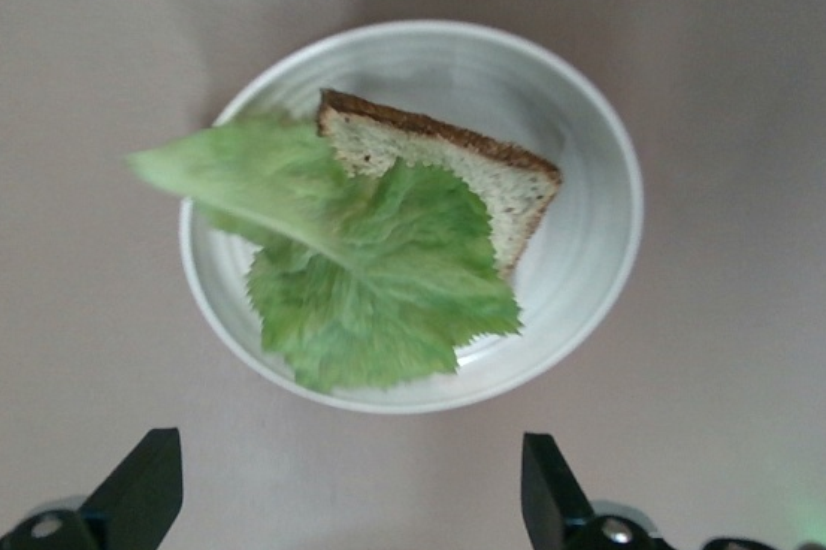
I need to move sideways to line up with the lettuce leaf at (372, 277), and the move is 0.3 cm to the right.
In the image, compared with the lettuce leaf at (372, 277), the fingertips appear lower.
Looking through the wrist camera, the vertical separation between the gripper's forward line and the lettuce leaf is 3.6 cm up.
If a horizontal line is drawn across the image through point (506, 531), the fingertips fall above it.
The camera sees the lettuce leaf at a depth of 22.3 cm.
